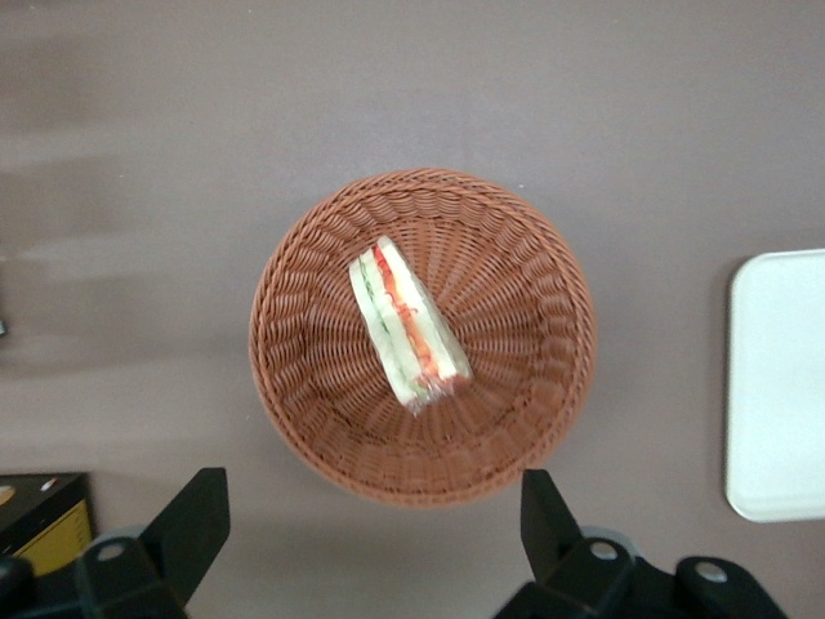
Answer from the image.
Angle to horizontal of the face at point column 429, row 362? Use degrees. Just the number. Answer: 33
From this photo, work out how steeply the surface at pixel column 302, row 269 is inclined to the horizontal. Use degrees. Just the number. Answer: 63
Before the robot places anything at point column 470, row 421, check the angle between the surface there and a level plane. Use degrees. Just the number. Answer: 6
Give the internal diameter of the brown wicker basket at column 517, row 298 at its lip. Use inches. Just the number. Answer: 11
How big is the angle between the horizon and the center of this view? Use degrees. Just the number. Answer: 81
